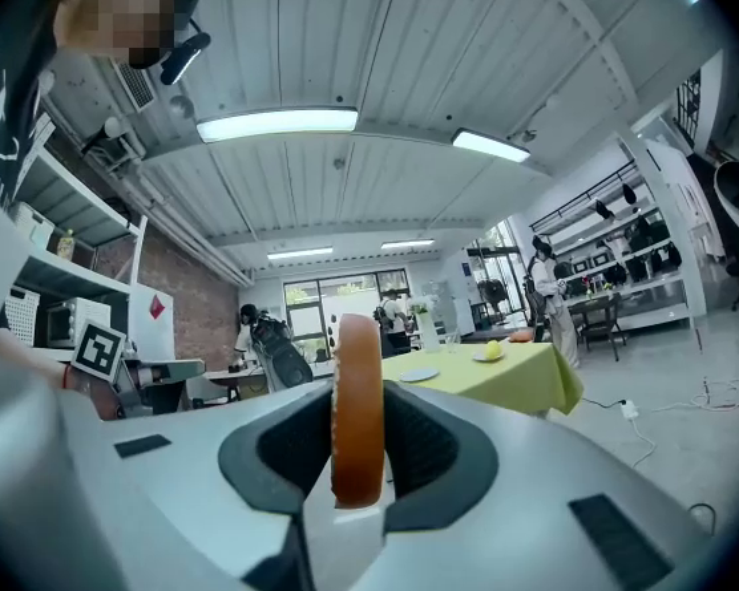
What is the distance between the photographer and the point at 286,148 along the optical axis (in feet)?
5.592

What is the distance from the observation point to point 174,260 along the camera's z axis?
6.979 feet

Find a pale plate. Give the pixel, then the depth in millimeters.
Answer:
(416, 372), 798 millimeters

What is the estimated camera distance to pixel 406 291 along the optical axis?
5.415m

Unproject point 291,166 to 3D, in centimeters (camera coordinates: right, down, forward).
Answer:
(-89.9, -150.3, 197.5)

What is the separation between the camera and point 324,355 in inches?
191.54

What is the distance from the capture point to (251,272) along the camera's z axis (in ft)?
14.803

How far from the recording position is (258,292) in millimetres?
4623

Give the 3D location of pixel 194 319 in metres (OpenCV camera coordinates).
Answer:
(-2.731, 0.416, 2.519)

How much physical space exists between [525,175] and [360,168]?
2.935m

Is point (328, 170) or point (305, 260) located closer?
point (328, 170)

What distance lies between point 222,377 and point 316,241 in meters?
3.058

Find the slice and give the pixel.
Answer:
(359, 408)

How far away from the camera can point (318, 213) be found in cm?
302.5

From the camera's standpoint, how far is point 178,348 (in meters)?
2.003

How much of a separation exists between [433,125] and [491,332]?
15.438 ft

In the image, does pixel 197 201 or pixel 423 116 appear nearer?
pixel 423 116

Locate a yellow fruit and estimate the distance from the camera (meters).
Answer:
(492, 349), 0.689 meters

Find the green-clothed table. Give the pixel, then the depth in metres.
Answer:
(516, 381), 0.545 metres

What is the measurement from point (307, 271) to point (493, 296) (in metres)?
5.541

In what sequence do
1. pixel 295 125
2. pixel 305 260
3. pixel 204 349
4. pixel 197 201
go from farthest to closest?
pixel 305 260 → pixel 204 349 → pixel 197 201 → pixel 295 125
